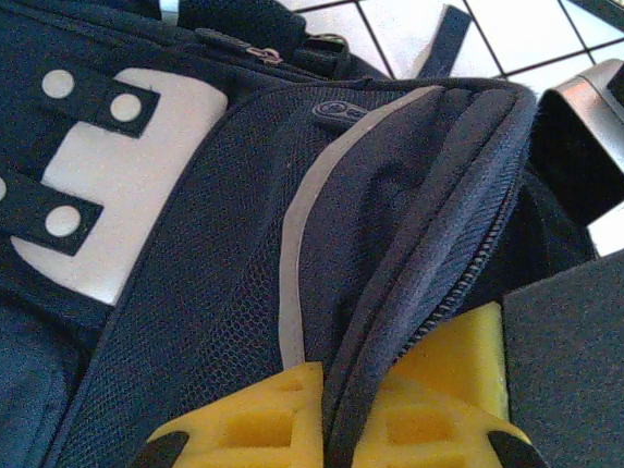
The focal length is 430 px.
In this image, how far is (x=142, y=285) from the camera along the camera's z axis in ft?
0.586

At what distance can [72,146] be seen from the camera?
19.9cm

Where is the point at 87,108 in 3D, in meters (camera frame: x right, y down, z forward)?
(-0.106, -0.059, 0.203)

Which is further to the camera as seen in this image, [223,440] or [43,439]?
[43,439]

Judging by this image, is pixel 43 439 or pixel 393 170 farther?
pixel 43 439

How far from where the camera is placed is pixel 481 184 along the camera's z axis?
0.233 feet

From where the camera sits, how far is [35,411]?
16.2cm

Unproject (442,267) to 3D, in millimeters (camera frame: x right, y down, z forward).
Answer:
(21, 5, 69)

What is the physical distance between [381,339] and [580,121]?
113mm

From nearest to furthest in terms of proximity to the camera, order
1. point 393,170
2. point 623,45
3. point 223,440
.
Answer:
point 223,440 < point 393,170 < point 623,45

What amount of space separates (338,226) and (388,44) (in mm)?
282

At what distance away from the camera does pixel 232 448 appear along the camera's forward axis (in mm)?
61

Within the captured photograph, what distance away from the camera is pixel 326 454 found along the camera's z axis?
0.215 ft

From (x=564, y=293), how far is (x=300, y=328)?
6.2 centimetres

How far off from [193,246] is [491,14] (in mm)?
348

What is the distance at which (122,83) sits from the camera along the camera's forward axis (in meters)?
0.208

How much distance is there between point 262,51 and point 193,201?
0.323 ft

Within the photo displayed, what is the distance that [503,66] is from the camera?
36.3cm

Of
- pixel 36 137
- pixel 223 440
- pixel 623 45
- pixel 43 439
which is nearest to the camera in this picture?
pixel 223 440

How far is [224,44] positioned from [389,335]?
0.204m

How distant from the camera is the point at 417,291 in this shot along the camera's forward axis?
0.216 ft

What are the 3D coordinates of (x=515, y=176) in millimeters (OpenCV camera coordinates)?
(36, -10, 75)

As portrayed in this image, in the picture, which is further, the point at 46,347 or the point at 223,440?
the point at 46,347
